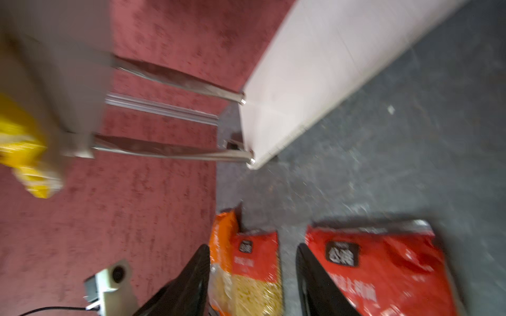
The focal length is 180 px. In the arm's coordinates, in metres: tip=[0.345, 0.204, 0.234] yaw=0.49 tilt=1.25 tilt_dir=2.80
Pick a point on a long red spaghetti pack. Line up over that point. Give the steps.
Long red spaghetti pack: at (383, 265)
Going straight down, the gripper lands at: (418, 235)
Offset right in the image ≈ -0.026 m
Offset up in the image ≈ -0.027 m
Image right, in the arm's axes = (cos(yaw), sin(yaw)) = (cos(0.49), sin(0.49)) = (0.882, 0.471)
Image up, in the arm's axes = (-sin(yaw), cos(yaw)) = (-0.471, 0.882)
Move = offset right · image right + offset up · image up = -0.026 · (0.882, 0.471) + (-0.027) · (-0.471, 0.882) = (-0.010, -0.036) m
Target = tip + move = (0.345, 0.204) + (-0.010, -0.036) = (0.335, 0.168) m
Length of the move = √((-0.010)² + (-0.036)²) = 0.037 m
Lined up already (within 0.02 m)? 0.037 ≥ 0.02, so no
